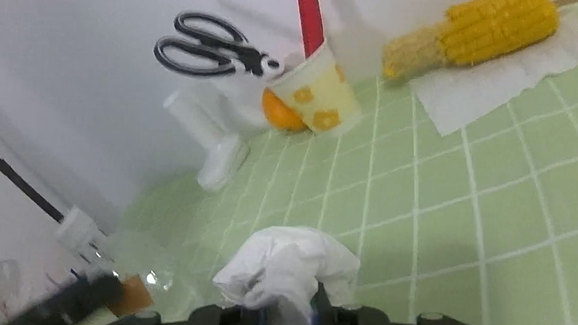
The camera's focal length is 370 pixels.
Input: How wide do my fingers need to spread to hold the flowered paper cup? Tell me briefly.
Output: 2.1 inches
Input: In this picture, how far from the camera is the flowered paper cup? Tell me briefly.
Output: About 12.0 inches.
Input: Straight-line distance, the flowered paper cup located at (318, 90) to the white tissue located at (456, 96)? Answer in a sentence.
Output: I'd say 4.6 inches.
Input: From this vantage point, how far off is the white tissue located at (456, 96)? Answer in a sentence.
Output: I'd say 10.3 inches.
